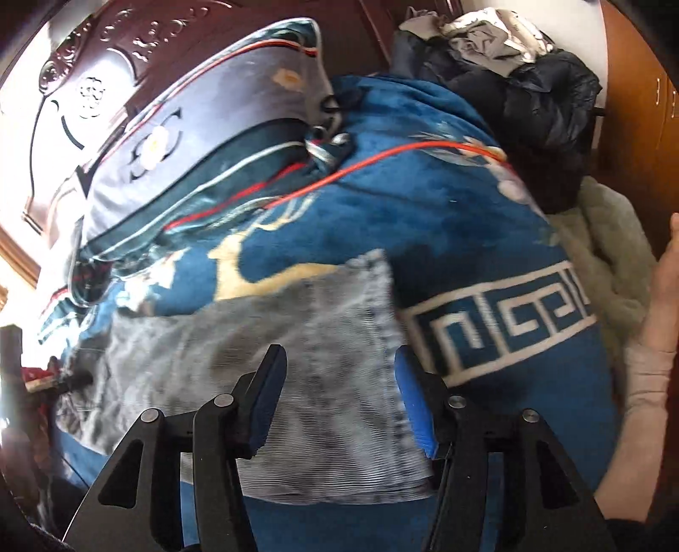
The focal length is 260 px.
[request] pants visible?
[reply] yes
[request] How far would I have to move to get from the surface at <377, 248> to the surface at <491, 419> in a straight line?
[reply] roughly 159 mm
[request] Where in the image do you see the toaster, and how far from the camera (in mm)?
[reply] I can't tell, because I don't see any toaster.
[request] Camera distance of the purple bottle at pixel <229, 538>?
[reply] The camera can't see the purple bottle from here.
